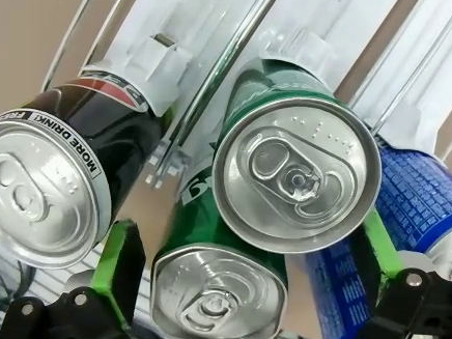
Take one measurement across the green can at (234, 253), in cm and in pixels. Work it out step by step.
Actual size ≈ 4.1 cm
Edges: (167, 237), (284, 266)
Size in pixels = √((284 − 167)² + (266 − 237)²) = 121 px
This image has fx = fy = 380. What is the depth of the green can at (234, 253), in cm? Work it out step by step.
Distance = focal length × actual size / size in pixels = 380 × 4.1 / 121 = 12.9 cm
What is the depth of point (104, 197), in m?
0.107
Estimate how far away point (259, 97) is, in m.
0.115
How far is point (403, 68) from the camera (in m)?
0.241
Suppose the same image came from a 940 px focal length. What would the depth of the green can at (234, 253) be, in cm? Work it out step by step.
Distance = focal length × actual size / size in pixels = 940 × 4.1 / 121 = 31.9 cm
